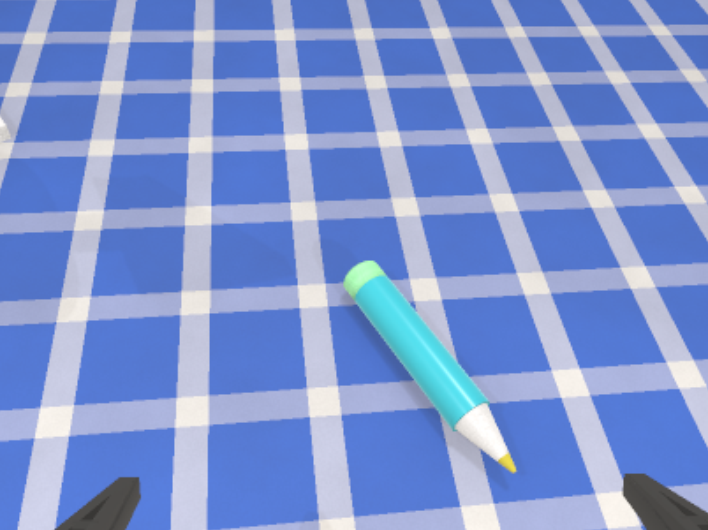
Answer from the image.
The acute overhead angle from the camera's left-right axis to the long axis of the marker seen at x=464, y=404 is 57 deg.
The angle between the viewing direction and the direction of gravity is 38 deg.
